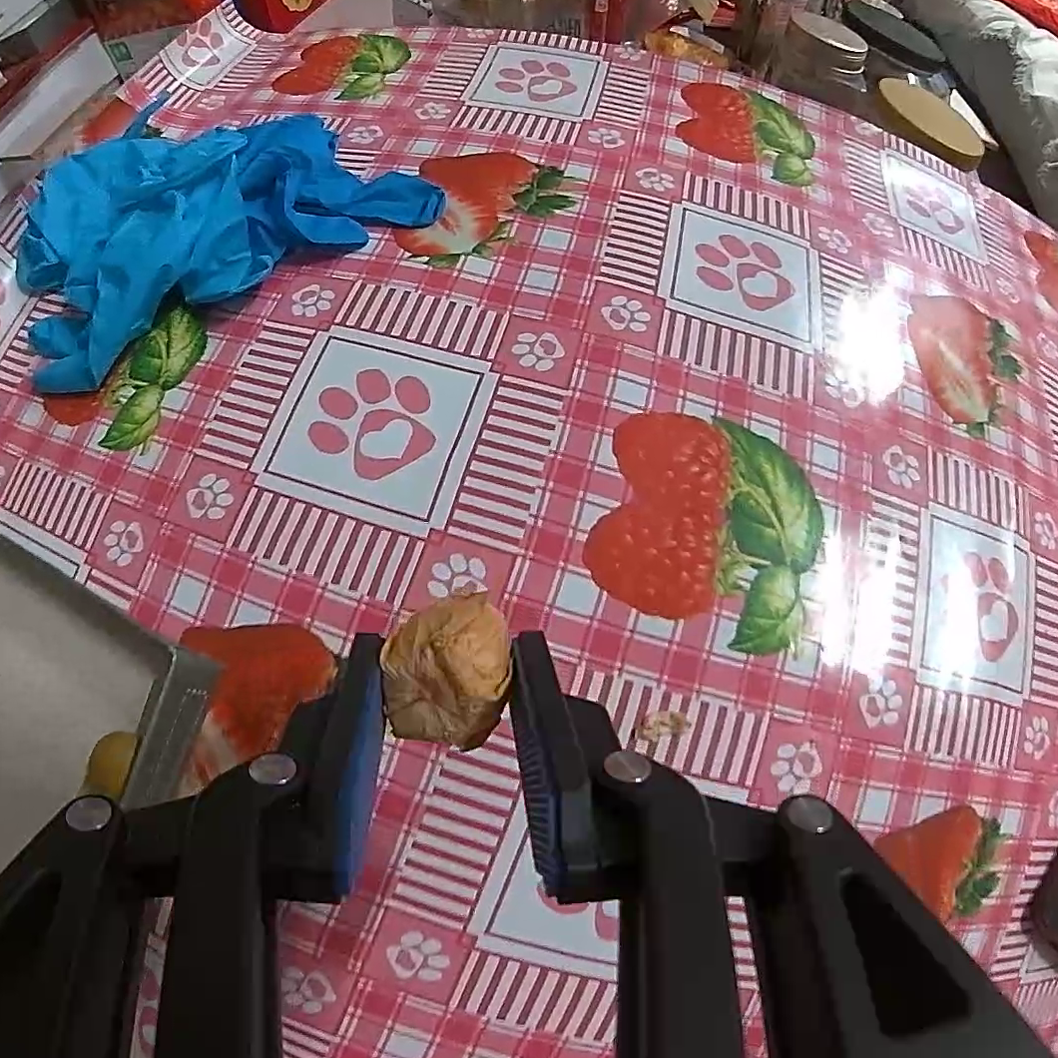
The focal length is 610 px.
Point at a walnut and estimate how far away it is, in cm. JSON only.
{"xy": [446, 662], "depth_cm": 10.0}
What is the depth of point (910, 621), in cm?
17.4
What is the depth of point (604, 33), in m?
0.423
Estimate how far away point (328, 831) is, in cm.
6.4
